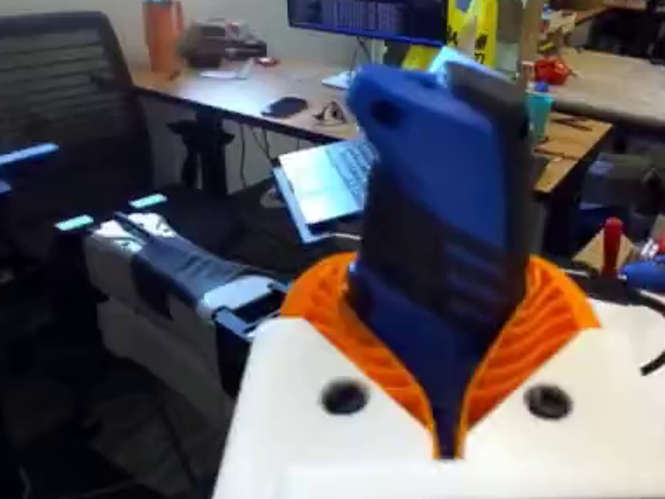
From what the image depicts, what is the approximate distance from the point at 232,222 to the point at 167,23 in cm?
67.2

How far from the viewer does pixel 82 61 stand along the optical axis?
1881mm

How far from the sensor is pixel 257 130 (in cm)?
279.2

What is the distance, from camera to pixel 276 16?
2721mm

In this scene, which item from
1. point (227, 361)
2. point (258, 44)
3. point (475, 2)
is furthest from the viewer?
point (258, 44)

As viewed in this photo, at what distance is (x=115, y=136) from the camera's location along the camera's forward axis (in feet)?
6.467

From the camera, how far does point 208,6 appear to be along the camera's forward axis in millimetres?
2448

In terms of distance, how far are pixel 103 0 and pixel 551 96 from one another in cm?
149.7

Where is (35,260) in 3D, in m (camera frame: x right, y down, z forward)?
(-0.718, 0.025, 1.682)

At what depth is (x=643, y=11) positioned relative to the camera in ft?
11.704

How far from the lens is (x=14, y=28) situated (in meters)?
1.756

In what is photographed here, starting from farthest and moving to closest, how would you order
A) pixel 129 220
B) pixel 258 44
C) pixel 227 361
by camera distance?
pixel 258 44, pixel 129 220, pixel 227 361

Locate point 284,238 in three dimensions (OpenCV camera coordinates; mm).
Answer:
(-179, -46, 2528)

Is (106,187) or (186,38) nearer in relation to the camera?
(106,187)

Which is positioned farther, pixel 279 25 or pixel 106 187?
pixel 279 25

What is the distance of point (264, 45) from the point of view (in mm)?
2304

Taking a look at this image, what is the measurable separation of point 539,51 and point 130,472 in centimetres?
201.7

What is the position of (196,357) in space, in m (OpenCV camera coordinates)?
(-0.093, 0.075, 0.467)

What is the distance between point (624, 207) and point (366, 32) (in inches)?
54.52

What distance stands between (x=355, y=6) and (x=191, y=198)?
0.802m

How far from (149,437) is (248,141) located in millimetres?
1482

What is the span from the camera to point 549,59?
222.6 centimetres
